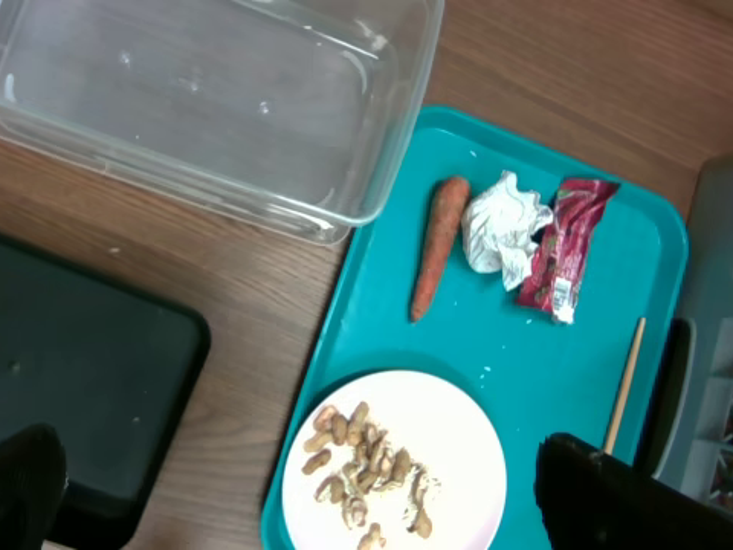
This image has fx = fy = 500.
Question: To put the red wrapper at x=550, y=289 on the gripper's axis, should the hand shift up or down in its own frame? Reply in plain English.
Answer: To aim directly at the red wrapper at x=550, y=289, the end effector must shift, in its own frame, down.

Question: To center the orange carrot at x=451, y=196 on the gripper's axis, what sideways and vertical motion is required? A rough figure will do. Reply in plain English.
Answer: To line the gripper up with the orange carrot at x=451, y=196 in its own frame, it should move 12 cm right and 5 cm down.

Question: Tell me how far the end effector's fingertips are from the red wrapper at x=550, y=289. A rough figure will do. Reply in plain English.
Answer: Straight-line range from the fingertips to the red wrapper at x=550, y=289: 39 cm.

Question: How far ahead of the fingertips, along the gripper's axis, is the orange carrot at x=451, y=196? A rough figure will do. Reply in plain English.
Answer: For the fingertips to be even with the orange carrot at x=451, y=196, the arm must advance 33 cm.

